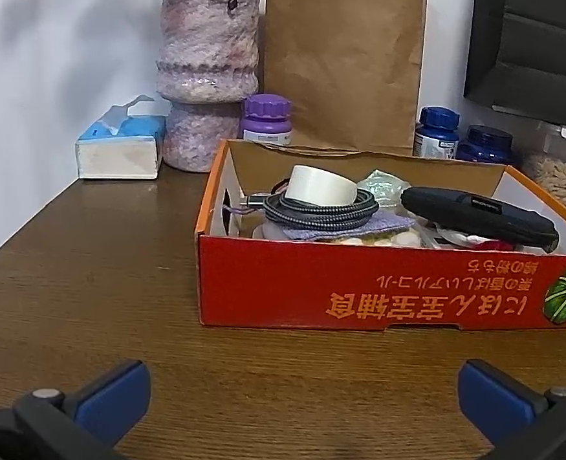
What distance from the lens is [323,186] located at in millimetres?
349

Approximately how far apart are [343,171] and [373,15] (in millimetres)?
211

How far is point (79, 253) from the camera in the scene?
408mm

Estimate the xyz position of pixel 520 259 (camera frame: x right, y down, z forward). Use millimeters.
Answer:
(167, 20, 311)

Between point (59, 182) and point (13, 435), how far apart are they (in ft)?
2.50

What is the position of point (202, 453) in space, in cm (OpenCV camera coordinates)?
(-4.3, 11.6, 23.0)

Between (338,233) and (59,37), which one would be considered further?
(59,37)

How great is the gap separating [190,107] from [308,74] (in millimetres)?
155

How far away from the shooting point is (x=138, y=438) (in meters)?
0.23

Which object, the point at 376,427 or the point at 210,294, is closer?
the point at 376,427

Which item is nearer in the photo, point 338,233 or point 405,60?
point 338,233

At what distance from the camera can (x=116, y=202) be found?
1.684 feet

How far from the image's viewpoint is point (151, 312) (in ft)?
1.11

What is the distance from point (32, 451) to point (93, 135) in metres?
0.53

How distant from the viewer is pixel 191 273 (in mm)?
392

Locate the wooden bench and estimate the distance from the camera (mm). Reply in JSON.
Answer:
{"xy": [49, 279], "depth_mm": 364}

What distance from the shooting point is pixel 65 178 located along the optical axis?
2.474 ft

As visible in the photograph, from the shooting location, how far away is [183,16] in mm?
519
